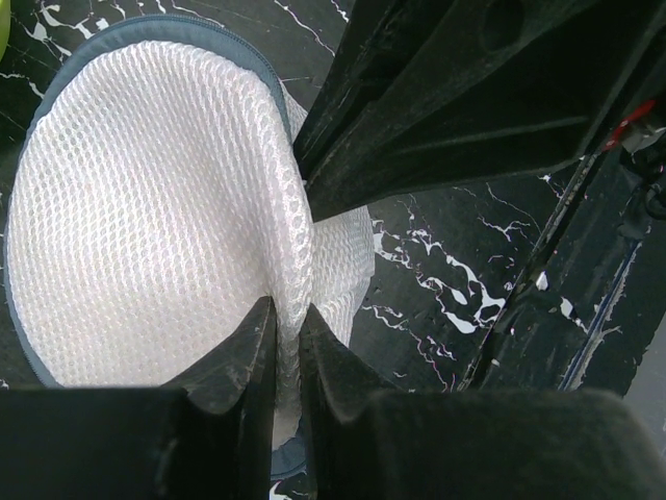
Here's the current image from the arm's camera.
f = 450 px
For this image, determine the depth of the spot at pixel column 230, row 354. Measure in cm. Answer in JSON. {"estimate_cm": 9.4}
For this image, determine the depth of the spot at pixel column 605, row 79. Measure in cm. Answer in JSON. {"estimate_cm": 9.8}
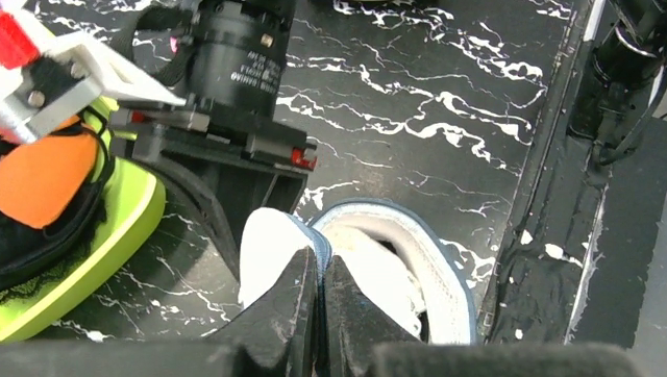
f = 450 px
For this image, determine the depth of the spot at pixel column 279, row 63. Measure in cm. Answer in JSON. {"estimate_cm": 25.2}
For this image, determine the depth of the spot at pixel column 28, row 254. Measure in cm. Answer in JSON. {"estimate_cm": 42.9}
